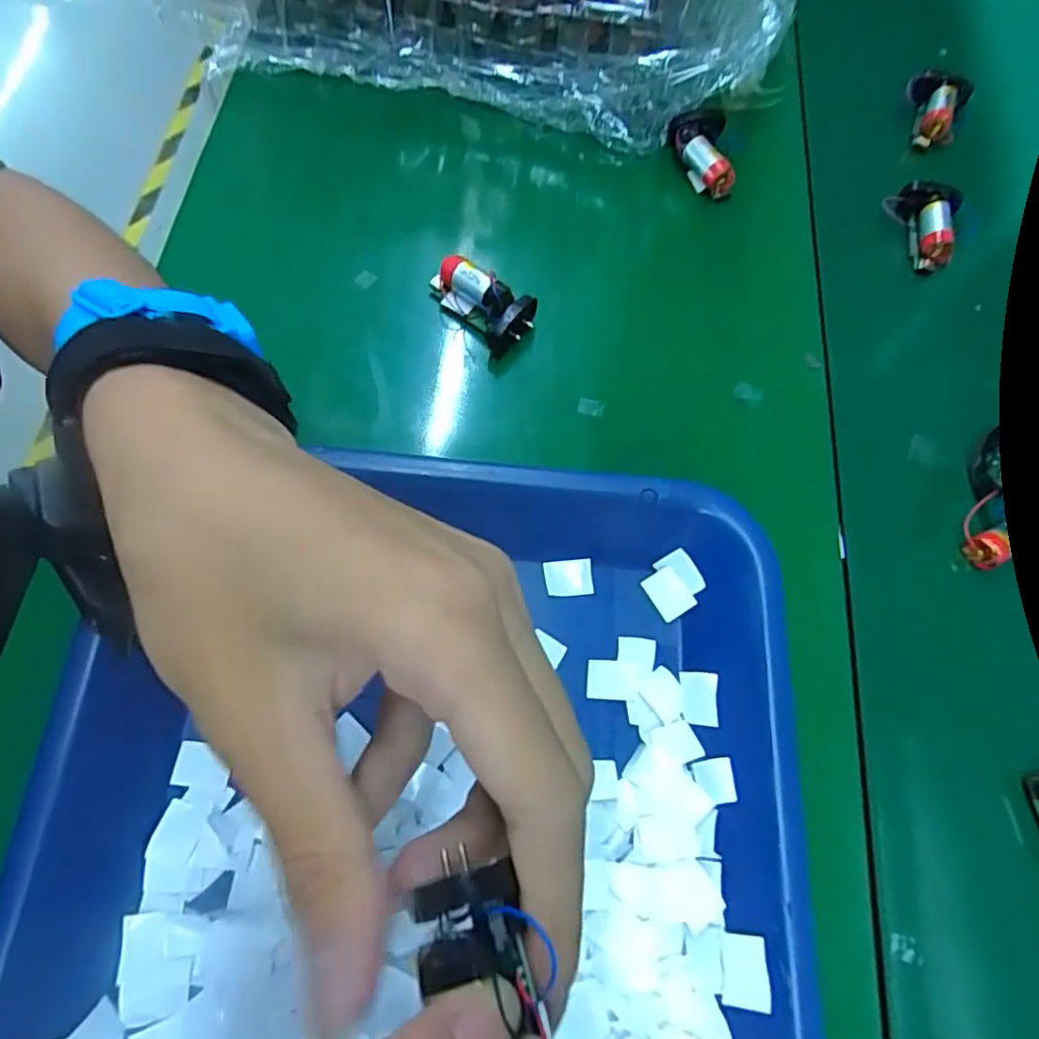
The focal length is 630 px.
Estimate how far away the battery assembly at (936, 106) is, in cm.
39.8
